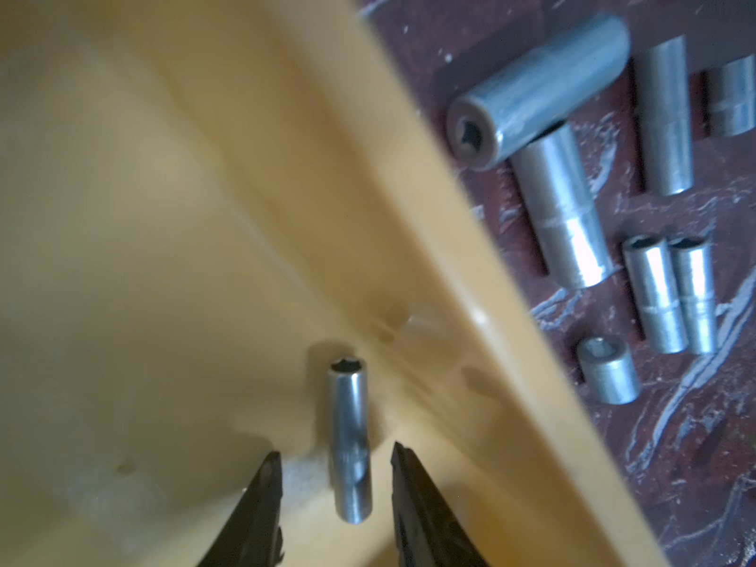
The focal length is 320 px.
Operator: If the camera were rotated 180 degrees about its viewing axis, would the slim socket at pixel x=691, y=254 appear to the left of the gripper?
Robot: yes
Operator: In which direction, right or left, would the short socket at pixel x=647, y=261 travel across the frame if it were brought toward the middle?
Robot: left
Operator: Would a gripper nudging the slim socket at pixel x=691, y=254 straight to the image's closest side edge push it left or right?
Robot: right
